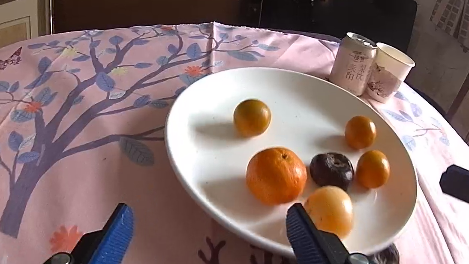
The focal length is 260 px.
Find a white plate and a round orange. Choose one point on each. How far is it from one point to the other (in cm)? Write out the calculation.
White plate: pixel (311, 111), depth ~ 31.2 cm
Round orange: pixel (275, 173), depth ~ 18.1 cm
Offset in the image plane ~ 10.1 cm
Depth offset = 31.2 - 18.1 = 13.1 cm
Straight-line distance = sqrt(offset in the image plane**2 + depth offset**2) = sqrt(10.1**2 + 13.1**2) = 16.5 cm
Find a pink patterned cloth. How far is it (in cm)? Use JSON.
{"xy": [49, 135], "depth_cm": 24.6}
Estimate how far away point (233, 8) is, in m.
1.016
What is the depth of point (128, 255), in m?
0.168
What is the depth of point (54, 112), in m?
0.274
